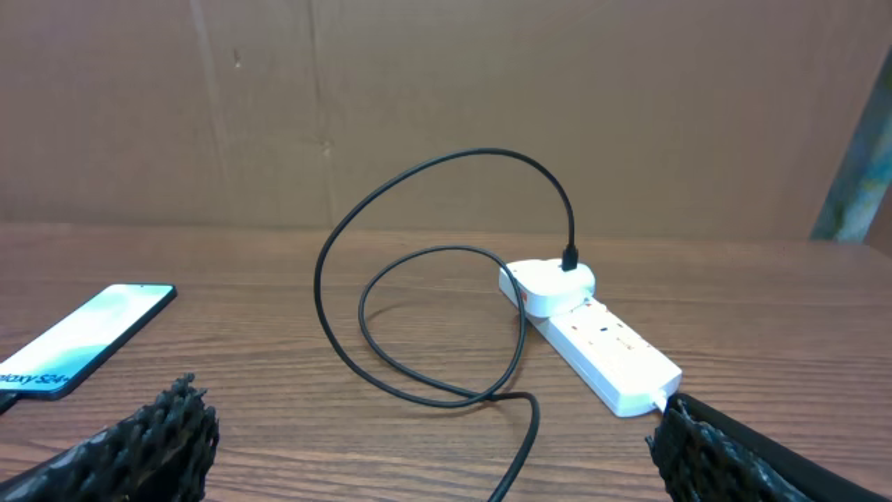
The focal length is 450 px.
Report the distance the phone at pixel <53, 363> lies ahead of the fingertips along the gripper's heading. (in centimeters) Approx. 22.2 centimeters.
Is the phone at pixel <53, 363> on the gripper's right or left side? Left, no doubt.
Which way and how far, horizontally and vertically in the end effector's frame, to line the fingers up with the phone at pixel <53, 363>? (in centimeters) Go 32.1 centimeters left and 16.7 centimeters down.
